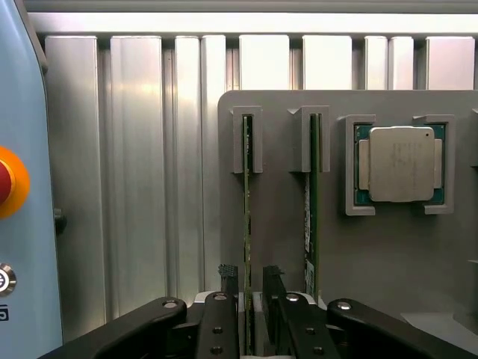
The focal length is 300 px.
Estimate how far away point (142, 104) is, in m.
0.185
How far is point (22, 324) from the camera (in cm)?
15.2
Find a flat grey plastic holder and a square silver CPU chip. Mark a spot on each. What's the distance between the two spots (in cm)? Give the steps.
Flat grey plastic holder: pixel (279, 225), depth ≈ 18.1 cm
Square silver CPU chip: pixel (396, 163), depth ≈ 16.7 cm
Offset across the image ≈ 7.5 cm
Depth offset = 18.1 - 16.7 = 1.4 cm
Distance = √(offset across the image² + depth offset²) = √(7.5² + 1.4²) = 7.6 cm
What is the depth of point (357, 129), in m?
0.169
